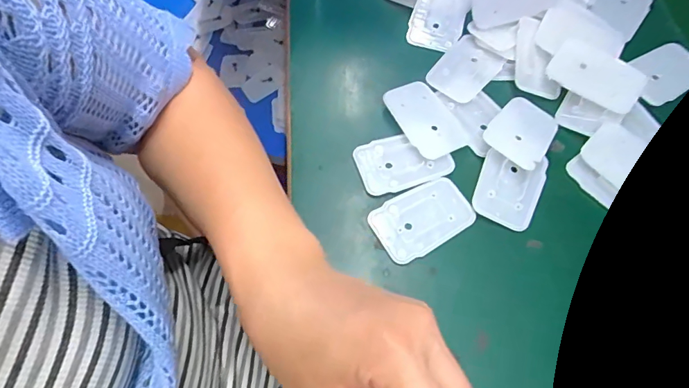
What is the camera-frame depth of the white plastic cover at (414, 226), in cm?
30.7
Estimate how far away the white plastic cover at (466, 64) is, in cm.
36.3
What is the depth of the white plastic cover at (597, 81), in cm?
34.7
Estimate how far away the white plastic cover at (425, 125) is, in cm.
33.8
